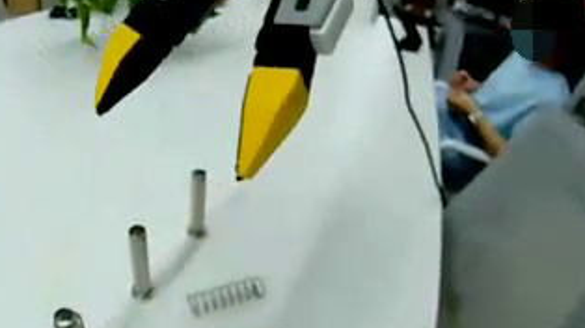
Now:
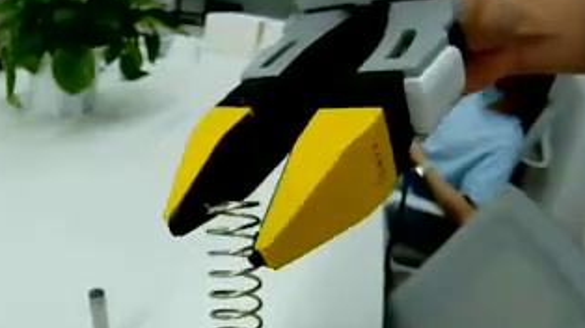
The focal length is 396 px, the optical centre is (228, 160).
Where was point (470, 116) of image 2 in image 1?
[518, 72]
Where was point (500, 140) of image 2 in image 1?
[546, 94]
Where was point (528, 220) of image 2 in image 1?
[567, 132]
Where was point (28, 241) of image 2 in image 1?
[118, 150]
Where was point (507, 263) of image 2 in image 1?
[550, 168]
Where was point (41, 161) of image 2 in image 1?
hidden
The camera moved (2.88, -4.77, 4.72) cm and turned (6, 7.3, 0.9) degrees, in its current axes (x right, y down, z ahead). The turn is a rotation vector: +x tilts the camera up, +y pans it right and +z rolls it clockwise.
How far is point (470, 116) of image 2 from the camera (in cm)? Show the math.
Same point in image 1: (518, 72)
Lens distortion: too large to triangulate
Estimated depth ≈ 100.4 cm
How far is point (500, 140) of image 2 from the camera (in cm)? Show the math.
Same point in image 1: (546, 94)
Lens distortion: too large to triangulate
Estimated depth ≈ 89.1 cm
